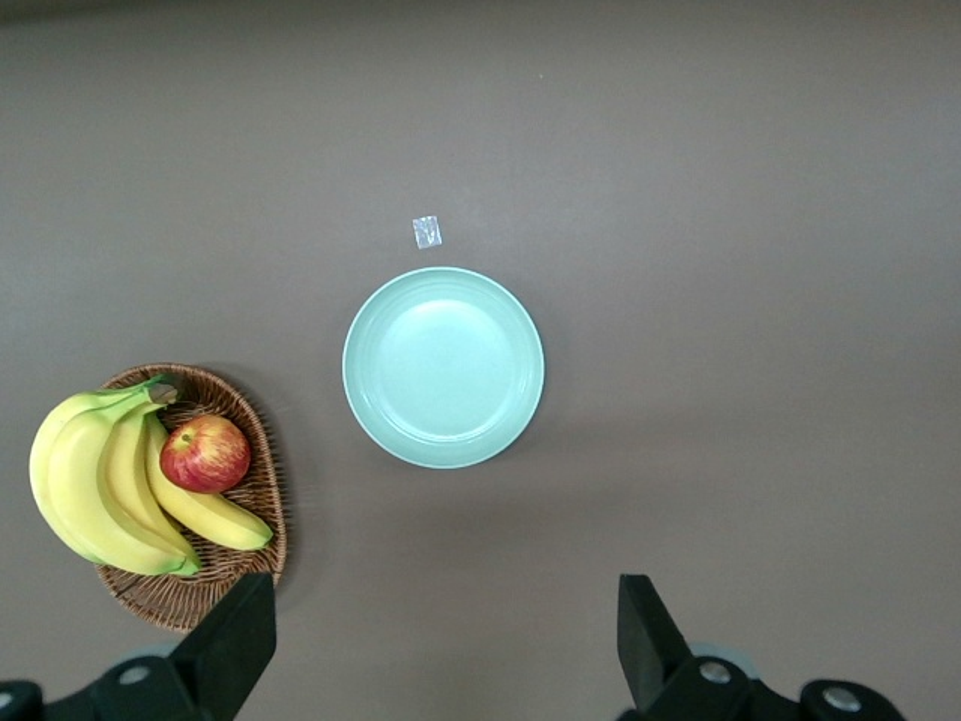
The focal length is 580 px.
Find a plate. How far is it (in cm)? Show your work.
Pixel: (442, 349)
Endpoints: (343, 368), (542, 368)
Size in the image = 542 − 343 = 199 px
Real size ≈ 19.6 cm
Depth = focal length × real size / size in the image = 580 × 19.6 / 199 = 57.1 cm
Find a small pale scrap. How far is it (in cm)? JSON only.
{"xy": [425, 226], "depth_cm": 57.7}
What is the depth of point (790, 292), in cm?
57.2
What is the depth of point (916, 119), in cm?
55.1
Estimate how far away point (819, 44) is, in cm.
54.7
